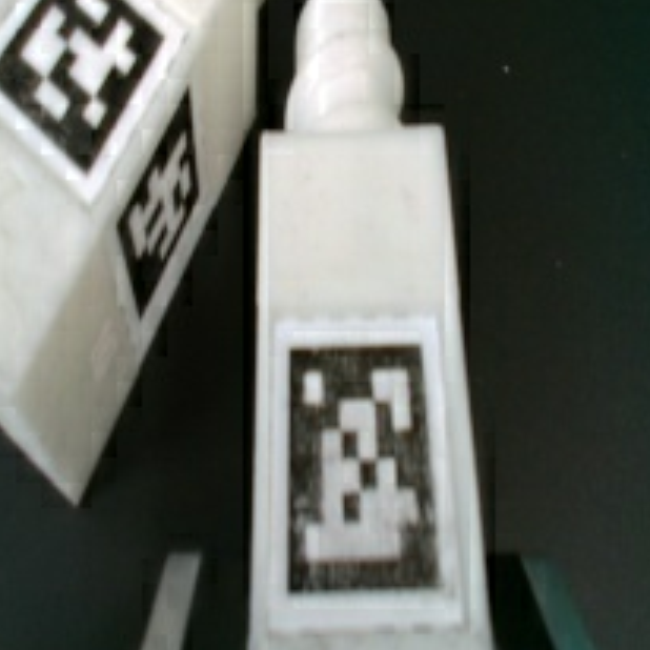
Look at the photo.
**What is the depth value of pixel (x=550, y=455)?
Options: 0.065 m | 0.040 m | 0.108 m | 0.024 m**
0.108 m

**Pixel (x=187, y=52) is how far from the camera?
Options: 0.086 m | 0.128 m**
0.086 m

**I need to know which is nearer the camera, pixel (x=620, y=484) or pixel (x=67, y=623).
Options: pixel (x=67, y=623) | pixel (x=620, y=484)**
pixel (x=67, y=623)

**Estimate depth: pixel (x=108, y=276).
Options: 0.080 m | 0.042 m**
0.080 m

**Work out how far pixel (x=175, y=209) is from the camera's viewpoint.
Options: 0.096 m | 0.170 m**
0.096 m

